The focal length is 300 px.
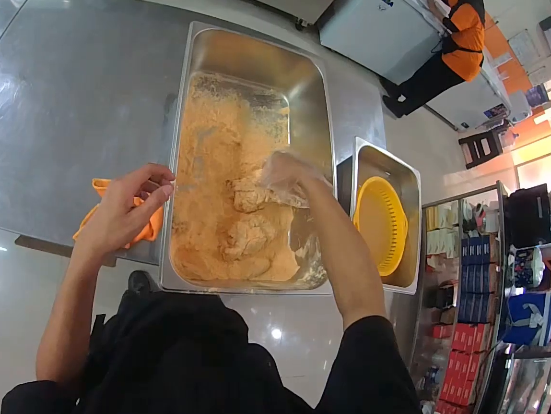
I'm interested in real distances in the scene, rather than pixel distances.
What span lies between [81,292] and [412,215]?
2.463 feet

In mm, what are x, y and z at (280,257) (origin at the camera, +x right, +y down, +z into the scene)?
(13, 112, 651)

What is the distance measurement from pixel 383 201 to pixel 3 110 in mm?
927

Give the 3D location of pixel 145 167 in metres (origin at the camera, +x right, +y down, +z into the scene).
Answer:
(-0.148, -0.046, 0.311)

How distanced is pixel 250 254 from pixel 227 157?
21.6 centimetres

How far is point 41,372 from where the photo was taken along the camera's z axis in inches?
9.63

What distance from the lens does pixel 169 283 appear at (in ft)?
1.30

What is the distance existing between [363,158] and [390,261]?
0.26 meters

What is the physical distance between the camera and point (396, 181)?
781 mm

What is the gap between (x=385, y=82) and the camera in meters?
2.21

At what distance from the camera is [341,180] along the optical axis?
0.67 metres

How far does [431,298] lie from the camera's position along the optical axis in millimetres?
1953

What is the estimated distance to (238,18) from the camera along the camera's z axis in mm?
1885

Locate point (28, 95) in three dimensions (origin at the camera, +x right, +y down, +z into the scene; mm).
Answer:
(-528, -259, 447)

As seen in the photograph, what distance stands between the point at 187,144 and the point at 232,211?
0.17 metres

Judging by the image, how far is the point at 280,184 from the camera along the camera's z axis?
0.53 metres

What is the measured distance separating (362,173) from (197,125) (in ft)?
1.36

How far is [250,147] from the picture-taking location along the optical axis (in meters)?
0.66
